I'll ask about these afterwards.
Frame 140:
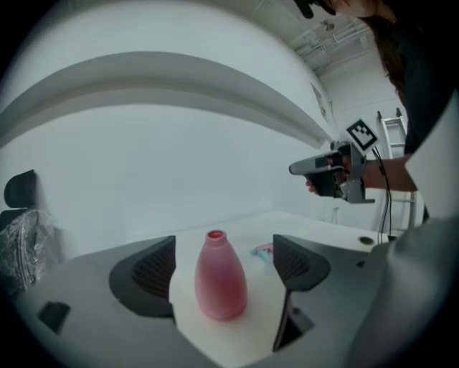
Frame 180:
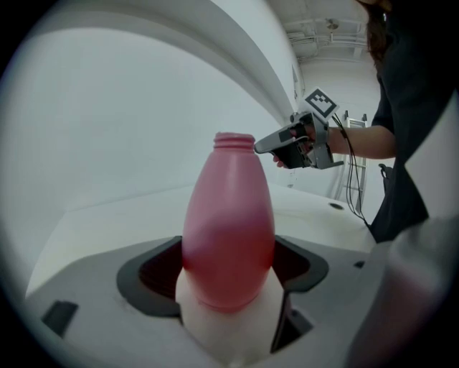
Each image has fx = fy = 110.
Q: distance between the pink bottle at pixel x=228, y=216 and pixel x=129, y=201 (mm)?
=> 339
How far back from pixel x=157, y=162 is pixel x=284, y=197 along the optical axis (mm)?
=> 63
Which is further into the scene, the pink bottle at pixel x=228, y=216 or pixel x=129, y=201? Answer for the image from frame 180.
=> pixel x=129, y=201
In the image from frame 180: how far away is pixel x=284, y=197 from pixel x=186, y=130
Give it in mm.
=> 445
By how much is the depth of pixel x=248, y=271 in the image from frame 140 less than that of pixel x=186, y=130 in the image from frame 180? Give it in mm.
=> 158
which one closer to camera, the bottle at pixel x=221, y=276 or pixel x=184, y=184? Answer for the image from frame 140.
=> bottle at pixel x=221, y=276
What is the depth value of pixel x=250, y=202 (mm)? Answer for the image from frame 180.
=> 74
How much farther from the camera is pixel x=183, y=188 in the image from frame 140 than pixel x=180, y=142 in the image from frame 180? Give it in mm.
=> 65
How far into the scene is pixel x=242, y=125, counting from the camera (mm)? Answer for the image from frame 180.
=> 603
